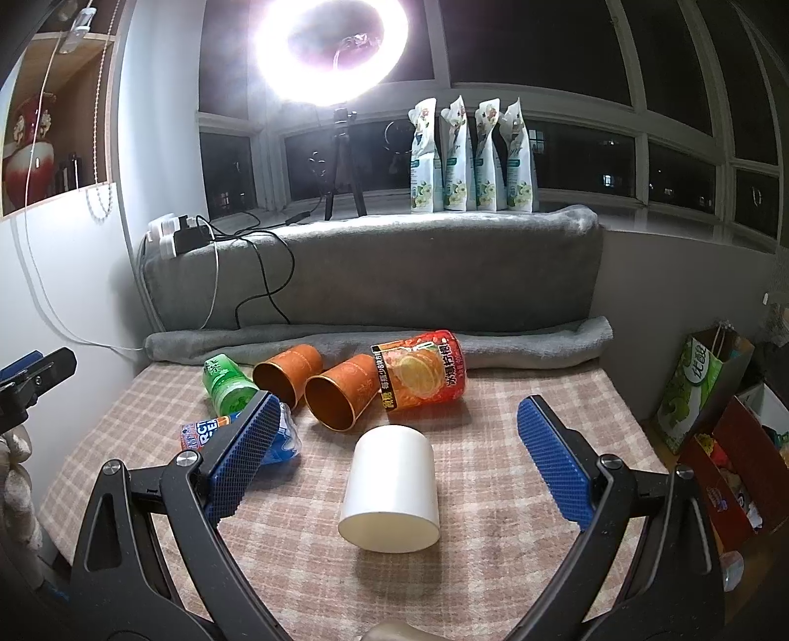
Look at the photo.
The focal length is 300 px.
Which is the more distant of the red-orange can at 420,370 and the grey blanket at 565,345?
grey blanket
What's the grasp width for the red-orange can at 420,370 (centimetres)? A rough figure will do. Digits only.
9
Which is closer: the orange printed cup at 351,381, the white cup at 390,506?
white cup
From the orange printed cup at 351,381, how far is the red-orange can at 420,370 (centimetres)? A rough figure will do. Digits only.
7
